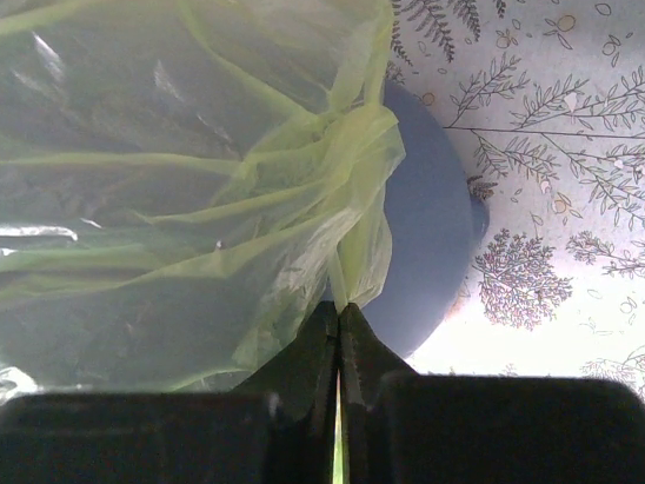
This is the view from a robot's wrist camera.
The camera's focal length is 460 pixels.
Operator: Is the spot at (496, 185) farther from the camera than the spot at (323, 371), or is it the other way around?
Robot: spot at (496, 185)
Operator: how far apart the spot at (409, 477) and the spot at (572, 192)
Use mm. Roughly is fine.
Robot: 256
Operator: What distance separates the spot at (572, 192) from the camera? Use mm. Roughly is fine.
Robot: 246
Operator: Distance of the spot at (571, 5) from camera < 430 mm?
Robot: yes
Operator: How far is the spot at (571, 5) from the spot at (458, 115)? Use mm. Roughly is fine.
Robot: 80
